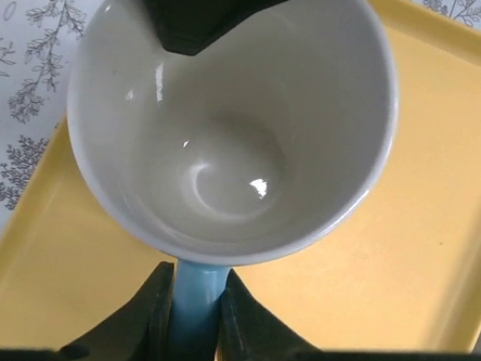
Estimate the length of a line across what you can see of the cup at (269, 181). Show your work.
True size ≈ 6.9 cm
Edge pixels: (85, 179), (374, 183)
Apparent size = √((374 - 85)² + (183 - 179)²) = 289 px
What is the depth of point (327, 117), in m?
0.122
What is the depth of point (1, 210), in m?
0.215
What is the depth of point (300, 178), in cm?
13.8
